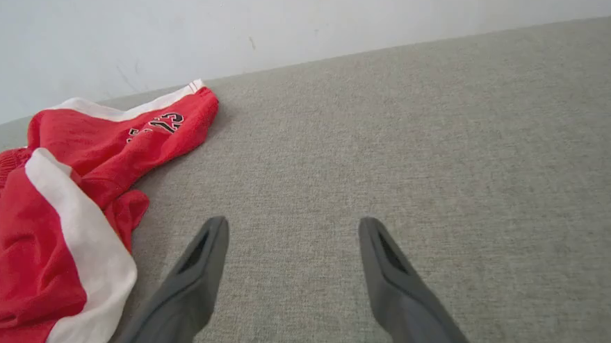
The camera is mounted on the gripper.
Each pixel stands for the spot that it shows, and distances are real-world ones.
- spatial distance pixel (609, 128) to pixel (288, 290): 22 cm
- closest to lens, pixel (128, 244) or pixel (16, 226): Pixel (16, 226)
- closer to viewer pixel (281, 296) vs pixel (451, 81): Pixel (281, 296)
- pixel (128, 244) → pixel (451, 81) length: 28 cm
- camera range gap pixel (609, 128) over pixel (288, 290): 4 cm
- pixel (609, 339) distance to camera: 13 cm
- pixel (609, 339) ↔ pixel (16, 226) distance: 29 cm
